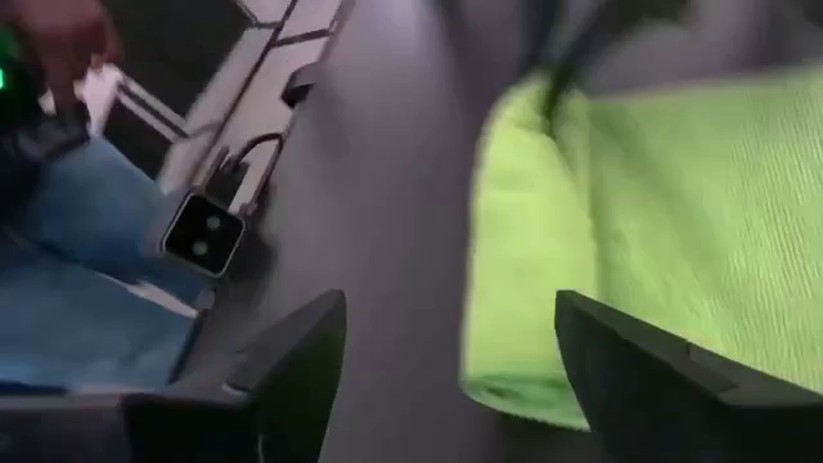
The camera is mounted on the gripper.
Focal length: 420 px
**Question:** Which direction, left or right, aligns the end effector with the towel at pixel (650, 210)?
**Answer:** right

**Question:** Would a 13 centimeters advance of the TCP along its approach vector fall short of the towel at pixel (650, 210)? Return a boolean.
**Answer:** false

